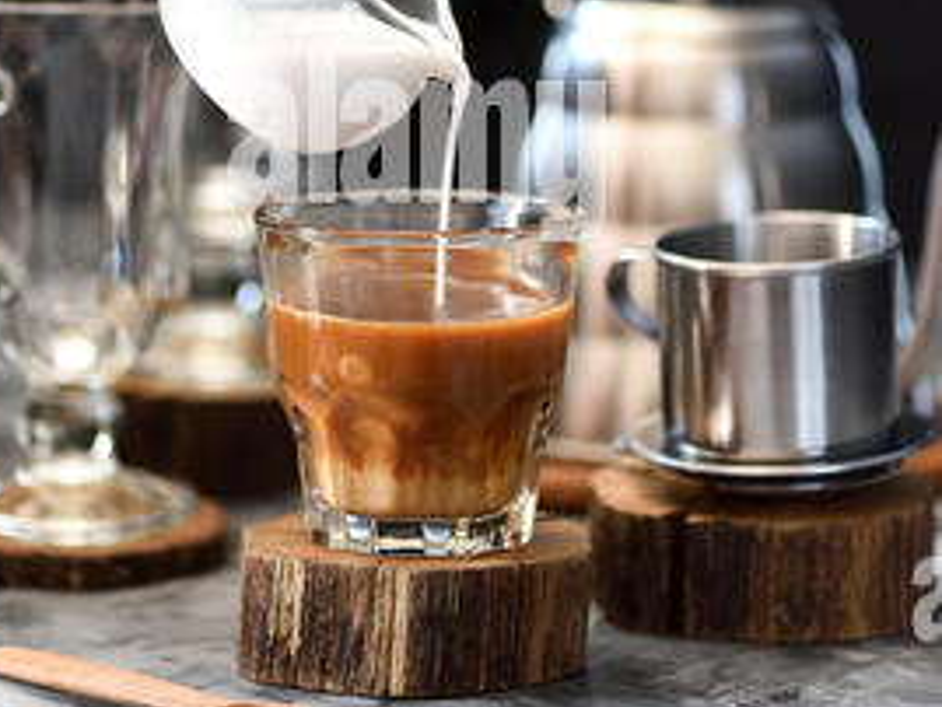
### How far off is the glass of iced coffee at (418, 362) from whoever took this picture?
38.3 inches

### Report the depth difference of the empty glass mug at (57, 225) with respect to the wooden spoon at (162, 698).
5.9 inches

### I'd like the distance from the camera to the wooden tree-slice coaster at (411, 614).
38.1 inches

### What's the front-to-back distance from the spot at (915, 561) to the stainless steel kettle at (691, 124), relative to the camera?
6.1 inches

### From the wooden spoon at (162, 698), how far is the glass of iced coffee at (418, 362)?
4.1 inches

